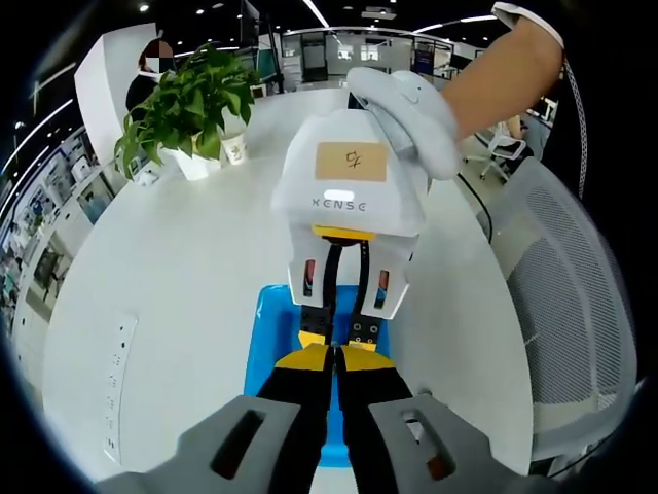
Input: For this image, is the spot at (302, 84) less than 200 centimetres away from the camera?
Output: no
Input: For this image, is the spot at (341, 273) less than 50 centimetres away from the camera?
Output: yes
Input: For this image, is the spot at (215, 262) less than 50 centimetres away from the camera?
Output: yes
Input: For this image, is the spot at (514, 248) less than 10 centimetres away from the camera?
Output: no
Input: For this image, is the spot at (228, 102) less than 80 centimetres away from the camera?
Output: yes
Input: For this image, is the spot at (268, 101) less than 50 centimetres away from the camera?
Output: no
